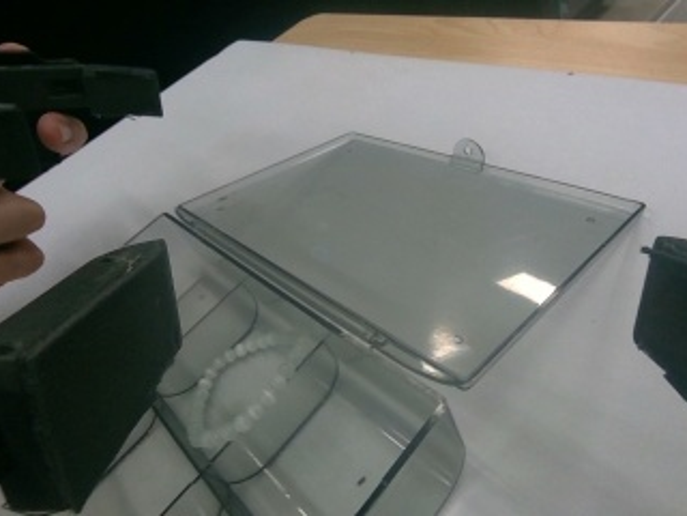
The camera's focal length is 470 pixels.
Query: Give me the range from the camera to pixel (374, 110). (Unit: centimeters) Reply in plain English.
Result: Pixel (374, 110) has a depth from the camera of 32.3 centimeters.
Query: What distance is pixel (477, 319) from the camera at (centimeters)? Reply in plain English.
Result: Pixel (477, 319) is at a depth of 18.4 centimeters.
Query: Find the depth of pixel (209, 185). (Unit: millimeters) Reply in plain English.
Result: The depth of pixel (209, 185) is 336 millimeters.
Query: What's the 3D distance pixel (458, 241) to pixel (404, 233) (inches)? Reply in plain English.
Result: Between pixel (458, 241) and pixel (404, 233), the distance is 1.1 inches.
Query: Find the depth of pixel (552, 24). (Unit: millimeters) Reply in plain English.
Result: Measured from the camera, pixel (552, 24) is 358 millimeters away.
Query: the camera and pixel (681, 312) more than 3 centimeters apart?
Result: Yes
